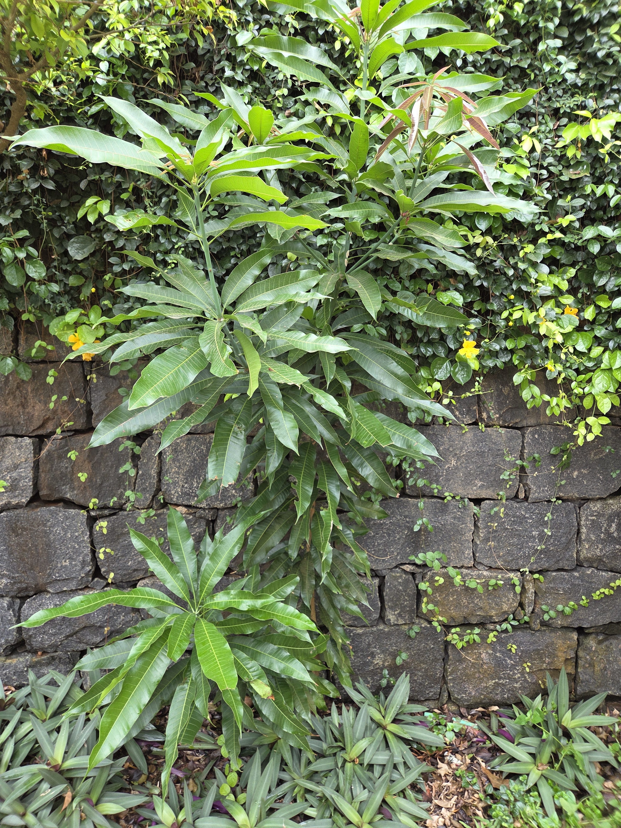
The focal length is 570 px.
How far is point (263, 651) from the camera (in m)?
1.461
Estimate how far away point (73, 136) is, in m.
1.085
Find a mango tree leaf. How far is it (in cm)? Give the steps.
Pixel: (93, 148)
Edge pixels: (25, 133), (162, 163)
Size in pixels = sqrt((162 - 25)**2 + (163 - 133)**2) = 140 px
Actual size ~ 27.1 cm
Depth = focal length * actual size / size in pixels = 570 * 27.1 / 140 = 110.3 cm
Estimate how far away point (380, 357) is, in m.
1.493
